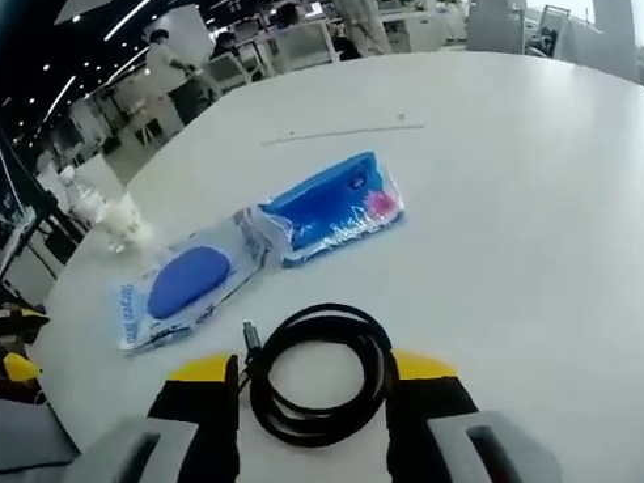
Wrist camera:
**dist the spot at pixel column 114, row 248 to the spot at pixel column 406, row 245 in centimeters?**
About 49.0 cm.

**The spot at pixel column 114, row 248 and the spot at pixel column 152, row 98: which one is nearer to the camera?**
Should be the spot at pixel column 114, row 248.

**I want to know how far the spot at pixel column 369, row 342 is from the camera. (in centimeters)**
18.5 cm or so.

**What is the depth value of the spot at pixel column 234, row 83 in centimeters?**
It's about 249.7 cm away.

